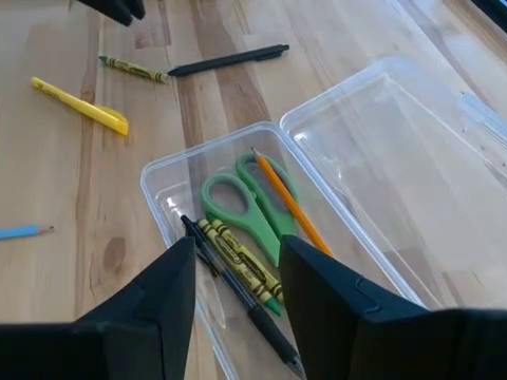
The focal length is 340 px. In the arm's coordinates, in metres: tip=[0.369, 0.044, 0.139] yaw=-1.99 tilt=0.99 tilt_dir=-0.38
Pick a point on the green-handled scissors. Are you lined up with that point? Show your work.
Green-handled scissors: at (266, 217)
Going straight down, the gripper lands at: (231, 351)
Offset right in the image ≈ 0.033 m
Offset up in the image ≈ 0.099 m
Image right, in the arm's axes = (cos(yaw), sin(yaw)) = (cos(-1.99), sin(-1.99)) = (-0.407, -0.913)
Image up, in the arm's axes = (-sin(yaw), cos(yaw)) = (0.913, -0.407)
Move = offset right × image right + offset up × image up = 0.033 × (-0.407, -0.913) + 0.099 × (0.913, -0.407) = (0.077, -0.070) m
Target = tip + move = (0.369, 0.044) + (0.077, -0.070) = (0.446, -0.026) m
Distance to move = √(0.077² + (-0.070)²) = 0.104 m
Lined up (within 0.02 m)? 0.104 ≥ 0.02, so no
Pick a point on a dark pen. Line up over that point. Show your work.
Dark pen: at (257, 315)
Going straight down, the gripper lands at: (231, 351)
Offset right in the image ≈ 0.018 m
Offset up in the image ≈ 0.021 m
Image right, in the arm's axes = (cos(yaw), sin(yaw)) = (cos(-1.99), sin(-1.99)) = (-0.407, -0.913)
Image up, in the arm's axes = (-sin(yaw), cos(yaw)) = (0.913, -0.407)
Move = offset right × image right + offset up × image up = 0.018 × (-0.407, -0.913) + 0.021 × (0.913, -0.407) = (0.012, -0.025) m
Target = tip + move = (0.369, 0.044) + (0.012, -0.025) = (0.381, 0.019) m
Distance to move = √(0.012² + (-0.025)²) = 0.028 m
Already lined up (within 0.02 m)? 0.028 ≥ 0.02, so no
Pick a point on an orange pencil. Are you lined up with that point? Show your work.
Orange pencil: at (308, 228)
Going straight down, the gripper lands at: (231, 351)
Offset right in the image ≈ 0.065 m
Offset up in the image ≈ 0.088 m
Image right, in the arm's axes = (cos(yaw), sin(yaw)) = (cos(-1.99), sin(-1.99)) = (-0.407, -0.913)
Image up, in the arm's axes = (-sin(yaw), cos(yaw)) = (0.913, -0.407)
Move = offset right × image right + offset up × image up = 0.065 × (-0.407, -0.913) + 0.088 × (0.913, -0.407) = (0.054, -0.095) m
Target = tip + move = (0.369, 0.044) + (0.054, -0.095) = (0.423, -0.051) m
Distance to move = √(0.054² + (-0.095)²) = 0.109 m
Lined up (within 0.02 m)? 0.109 ≥ 0.02, so no
